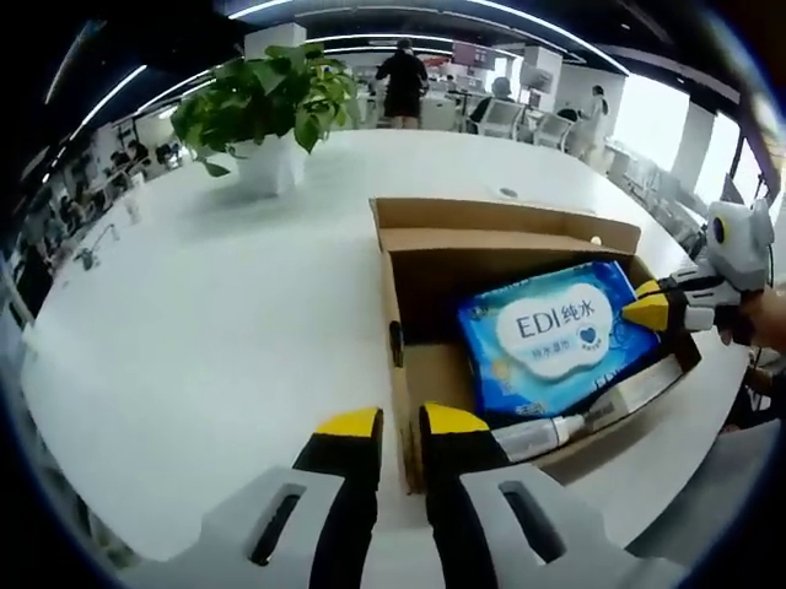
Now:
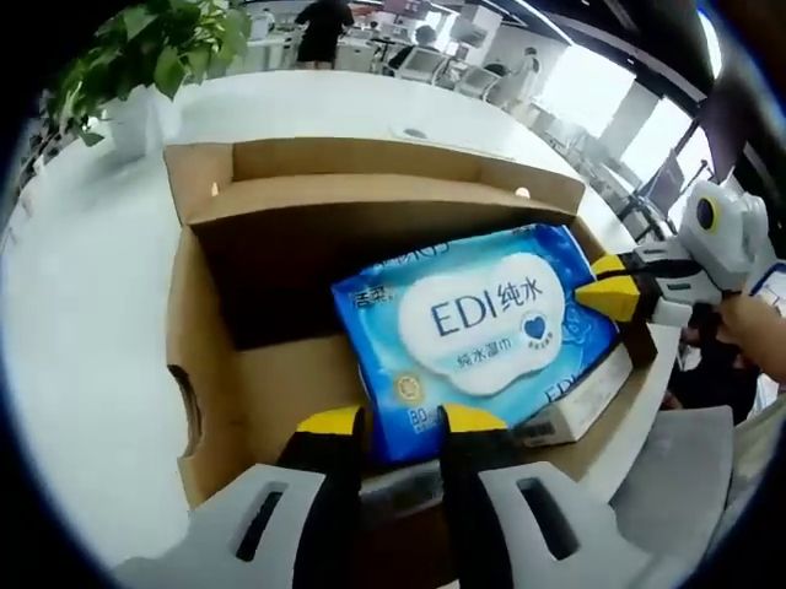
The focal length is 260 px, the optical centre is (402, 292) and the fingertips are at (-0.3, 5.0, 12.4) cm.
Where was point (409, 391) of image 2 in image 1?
[501, 372]
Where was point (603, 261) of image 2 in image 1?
[645, 286]
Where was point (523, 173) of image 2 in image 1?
[595, 224]
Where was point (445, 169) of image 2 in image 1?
[536, 224]
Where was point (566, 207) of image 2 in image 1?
[627, 249]
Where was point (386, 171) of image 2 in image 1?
[492, 227]
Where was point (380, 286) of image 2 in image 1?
[485, 306]
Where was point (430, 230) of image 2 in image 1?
[522, 267]
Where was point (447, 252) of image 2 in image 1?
[529, 284]
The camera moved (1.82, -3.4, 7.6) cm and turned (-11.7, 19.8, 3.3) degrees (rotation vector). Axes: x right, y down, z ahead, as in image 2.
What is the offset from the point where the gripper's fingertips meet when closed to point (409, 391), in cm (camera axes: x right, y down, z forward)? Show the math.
Same point in image 1: (501, 372)
Lens distortion: small
Corrected for the turn = (501, 372) rotated by (11.7, -19.8, -3.3) degrees = (407, 310)
Disparity in y = 310 - 391 = -81 px
Pixels from centre = 310 - 292 = 18 px
Depth = (focal length * move down - pixels from centre * move ahead) / disparity = (260 * (-3.4) - 18 * 7.6) / (-81) = (-884 - 136.8) / (-81) = -1020.8 / (-81) = 12.6 cm
Right of the camera ~ 0.4 cm
Down from the camera ~ 5.0 cm
From the fingertips = (right, down, depth) - fingertips = (0.4, 5.0, 12.6) - (-0.3, 5.0, 12.4) = (0.7, 0.0, 0.2) cm
Between the fingers? yes
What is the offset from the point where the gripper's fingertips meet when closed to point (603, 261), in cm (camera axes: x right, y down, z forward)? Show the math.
Same point in image 1: (645, 286)
Lens distortion: too large to triangulate
Depth by eye ~ 15.3 cm
Right of the camera ~ 15.3 cm
Down from the camera ~ -2.3 cm
From the fingertips = (right, down, depth) - fingertips = (15.3, -2.3, 15.3) - (-0.3, 5.0, 12.4) = (15.6, -7.3, 2.9) cm
Between the fingers? no
